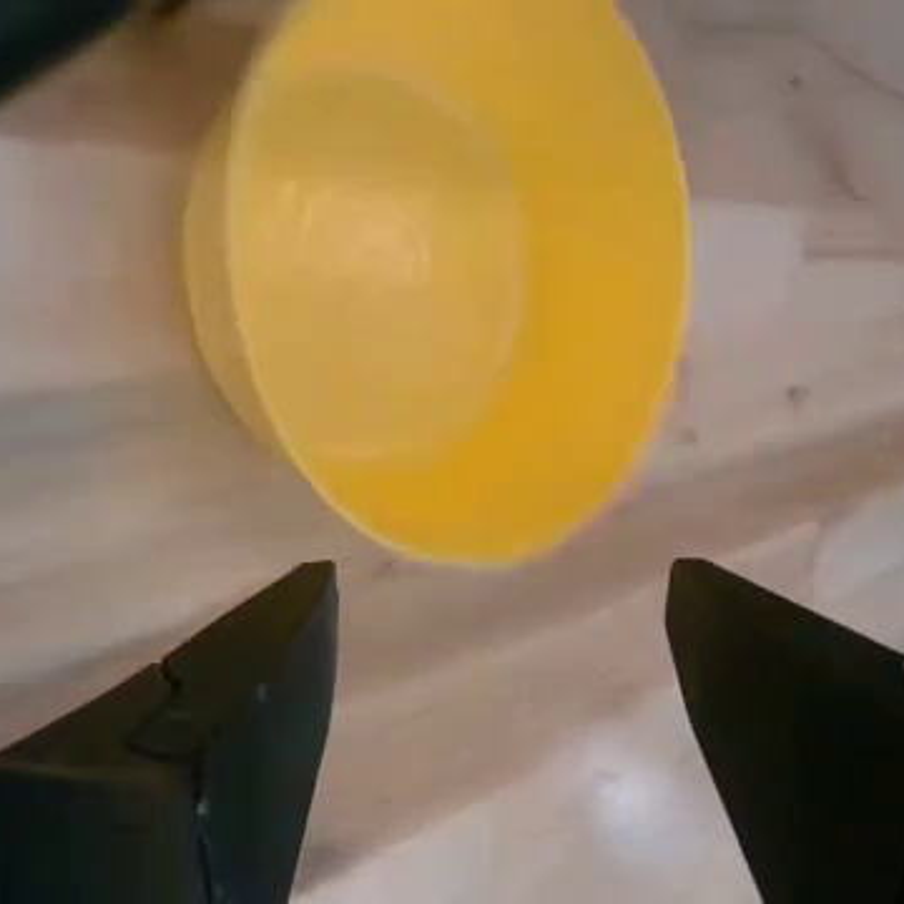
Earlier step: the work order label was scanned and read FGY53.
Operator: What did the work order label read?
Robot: FGY53
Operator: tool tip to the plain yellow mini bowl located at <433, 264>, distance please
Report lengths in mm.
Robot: 109
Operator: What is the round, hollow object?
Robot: It is a bowl.
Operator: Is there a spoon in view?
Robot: No, there isn't.
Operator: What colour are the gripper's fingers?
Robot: The gripper's fingers are black.
